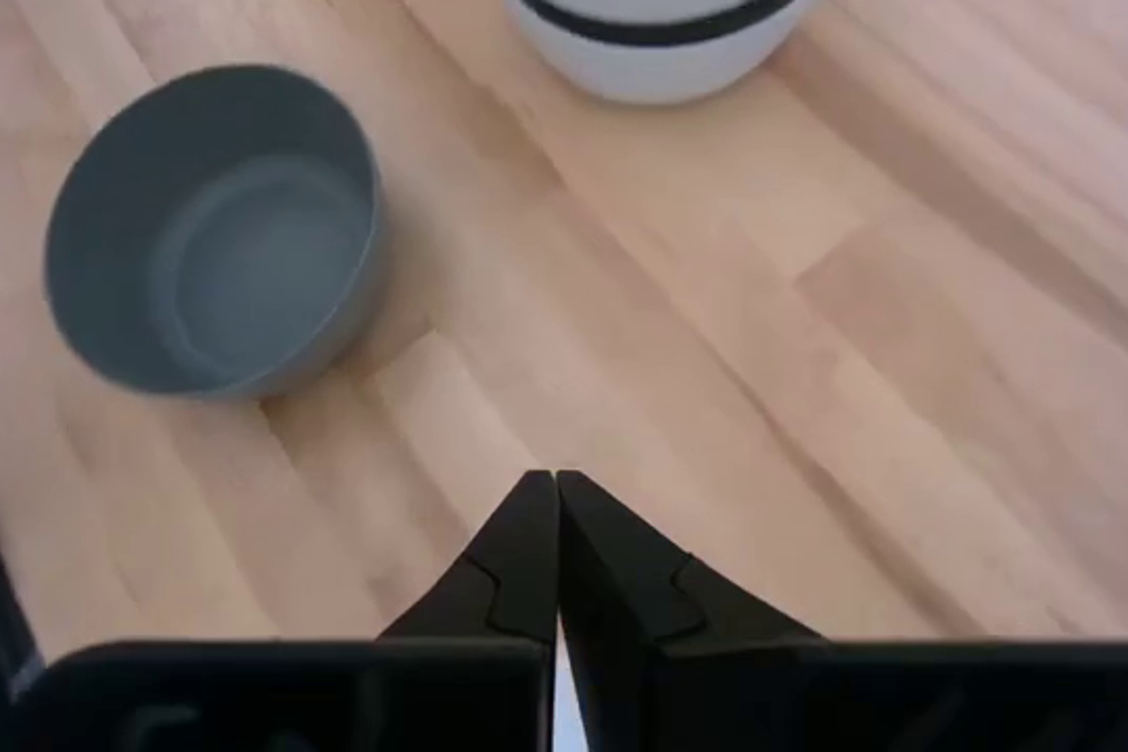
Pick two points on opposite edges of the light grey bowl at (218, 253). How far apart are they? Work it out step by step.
Physical size: about 15.3 cm
Edges: (216, 69), (216, 395)
Size in the image = 395 - 69 = 326 px
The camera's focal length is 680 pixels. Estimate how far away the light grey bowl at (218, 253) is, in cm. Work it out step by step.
Depth = focal length * physical size / size in the image = 680 * 15.3 / 326 = 31.9 cm
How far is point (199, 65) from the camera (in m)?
0.395
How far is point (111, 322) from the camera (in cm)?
31.8
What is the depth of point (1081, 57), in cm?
30.5
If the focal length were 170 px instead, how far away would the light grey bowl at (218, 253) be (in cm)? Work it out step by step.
Depth = focal length * physical size / size in the image = 170 * 15.3 / 326 = 8.0 cm
